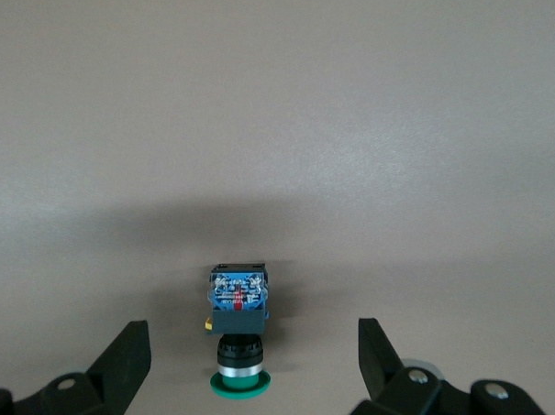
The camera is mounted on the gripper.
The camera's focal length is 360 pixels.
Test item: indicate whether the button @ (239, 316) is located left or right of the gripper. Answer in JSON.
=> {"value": "left"}
